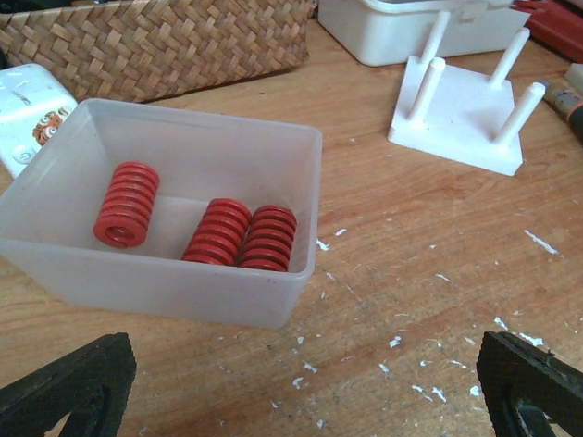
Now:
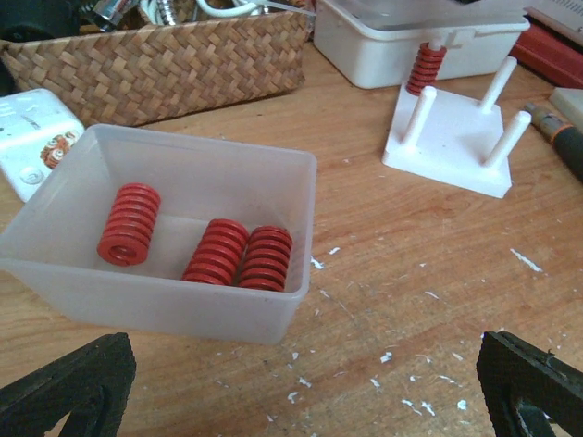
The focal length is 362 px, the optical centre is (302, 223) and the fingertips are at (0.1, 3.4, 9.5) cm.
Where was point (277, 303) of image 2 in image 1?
[280, 284]
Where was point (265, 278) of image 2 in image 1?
[267, 259]
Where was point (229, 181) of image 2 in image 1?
[230, 158]
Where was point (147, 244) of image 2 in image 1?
[145, 225]
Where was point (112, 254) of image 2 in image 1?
[109, 235]
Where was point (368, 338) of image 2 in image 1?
[376, 322]
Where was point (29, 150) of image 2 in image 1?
[20, 127]
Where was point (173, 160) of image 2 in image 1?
[171, 137]
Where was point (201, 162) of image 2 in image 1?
[200, 138]
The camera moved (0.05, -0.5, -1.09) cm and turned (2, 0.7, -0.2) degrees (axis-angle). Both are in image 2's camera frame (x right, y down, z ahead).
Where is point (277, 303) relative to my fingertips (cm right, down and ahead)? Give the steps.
Same point in image 1: (280, 284)
Lens distortion: small
With the camera's turn undone = (280, 284) rotated by (-2, -0.7, 0.2) degrees = (275, 297)
Parallax in y = 297 - 303 = -6 px, too small to triangulate
Depth ≈ 16.5 cm
Right of the camera = (x - centre x) * depth / focal length = (277 - 302) * 16.5 / 362 = -1.1 cm
Down from the camera = (y - centre y) * depth / focal length = (303 - 223) * 16.5 / 362 = 3.6 cm
Offset = (right, down, depth) - fingertips = (-1.1, 3.6, 16.5) - (0.1, 3.4, 9.5) = (-1.2, 0.2, 7.0) cm
Would the fingertips close on that exact spot? no
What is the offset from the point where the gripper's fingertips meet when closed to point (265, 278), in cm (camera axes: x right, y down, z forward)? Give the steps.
Same point in image 1: (267, 259)
Lens distortion: small
With the camera's turn undone = (267, 259) rotated by (-2, -0.7, 0.2) degrees = (262, 272)
Parallax in y = 272 - 278 = -6 px, too small to triangulate
Depth ≈ 21.6 cm
Right of the camera = (x - centre x) * depth / focal length = (265 - 302) * 21.6 / 362 = -2.2 cm
Down from the camera = (y - centre y) * depth / focal length = (278 - 223) * 21.6 / 362 = 3.3 cm
Offset = (right, down, depth) - fingertips = (-2.2, 3.3, 21.6) - (0.1, 3.4, 9.5) = (-2.3, -0.1, 12.1) cm
Would the fingertips close on that exact spot? no
